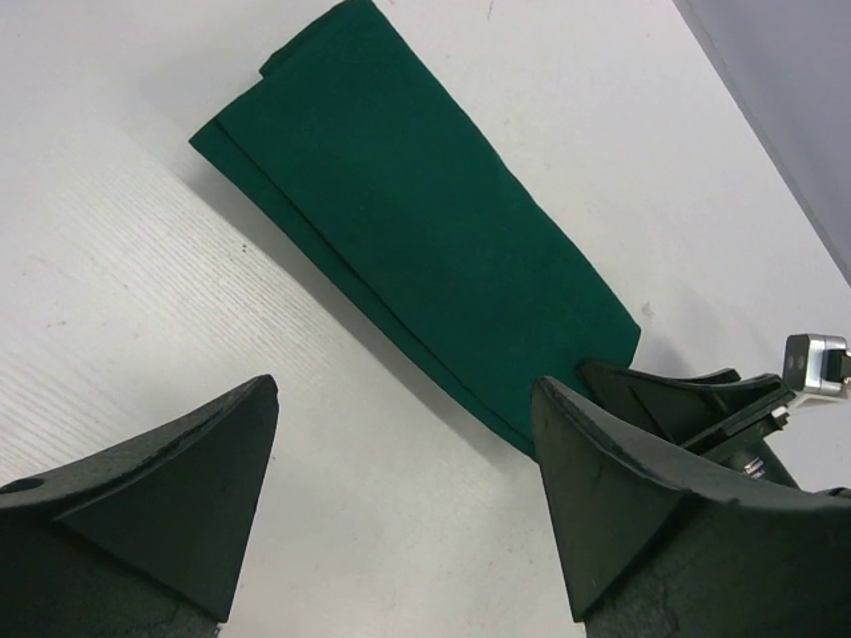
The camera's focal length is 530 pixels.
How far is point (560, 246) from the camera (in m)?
0.395
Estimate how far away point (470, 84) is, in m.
0.405
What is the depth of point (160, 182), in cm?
31.1
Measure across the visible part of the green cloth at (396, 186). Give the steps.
True size ≈ 29.3 cm
Edge pixels: (269, 61), (576, 363)
Apparent size = √((576 - 269)² + (363 - 61)²) = 431 px
